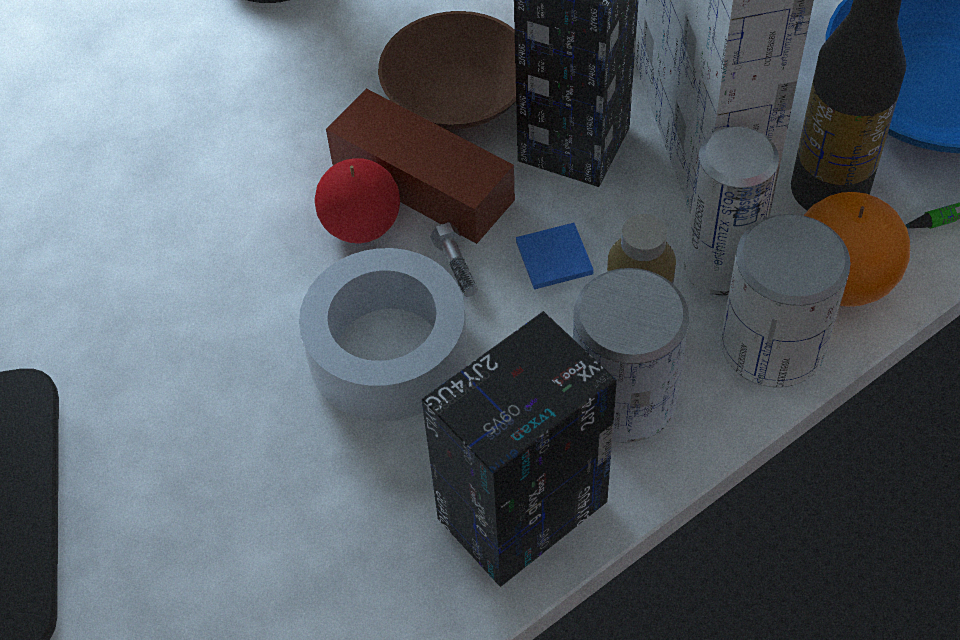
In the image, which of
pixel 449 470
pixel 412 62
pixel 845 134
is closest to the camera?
pixel 449 470

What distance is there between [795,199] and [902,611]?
2.750ft

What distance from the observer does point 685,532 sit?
6.069 ft

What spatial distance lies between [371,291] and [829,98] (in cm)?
35.0

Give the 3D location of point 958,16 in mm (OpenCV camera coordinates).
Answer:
(393, -249, 1204)

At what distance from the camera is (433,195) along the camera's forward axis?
109.9 cm

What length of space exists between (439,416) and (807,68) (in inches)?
20.75

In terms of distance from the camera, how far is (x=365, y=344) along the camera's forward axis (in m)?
1.06

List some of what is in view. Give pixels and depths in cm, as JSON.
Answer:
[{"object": "box", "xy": [521, 446], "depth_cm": 83.3}, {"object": "block", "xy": [426, 164], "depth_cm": 110.2}]

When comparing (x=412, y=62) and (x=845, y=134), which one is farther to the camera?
(x=412, y=62)

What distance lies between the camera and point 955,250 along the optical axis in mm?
1092

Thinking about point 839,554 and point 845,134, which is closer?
point 845,134

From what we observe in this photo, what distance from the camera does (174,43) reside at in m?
1.24

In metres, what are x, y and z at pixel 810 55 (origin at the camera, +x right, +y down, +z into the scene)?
(0.272, -0.218, 1.208)

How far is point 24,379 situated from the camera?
104.7 cm

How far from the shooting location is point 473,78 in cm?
120.2

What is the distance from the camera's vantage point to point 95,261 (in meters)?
1.12

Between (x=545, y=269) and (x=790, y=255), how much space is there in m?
0.20
